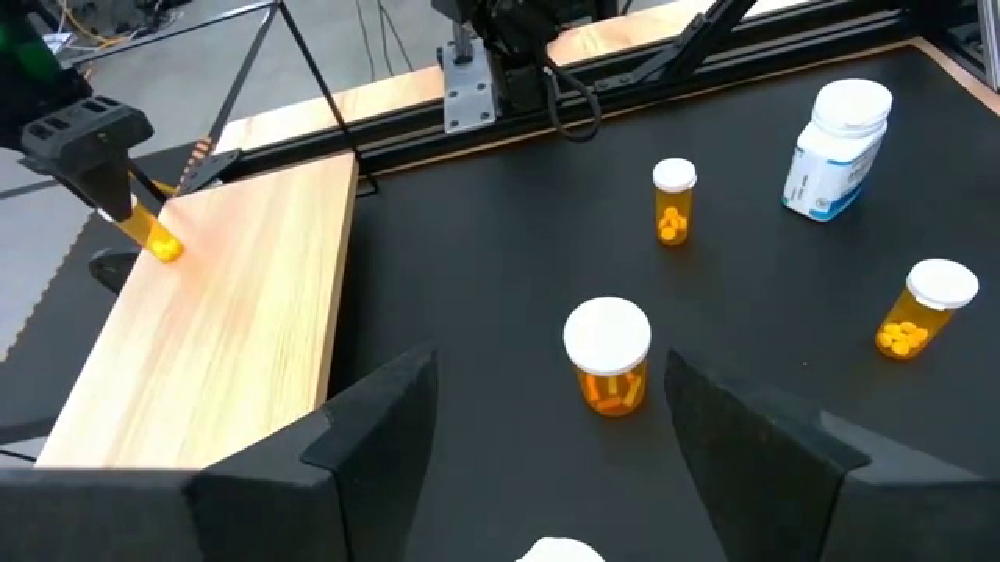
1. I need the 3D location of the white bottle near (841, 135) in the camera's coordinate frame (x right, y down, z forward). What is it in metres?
(0.207, -0.093, 0.308)
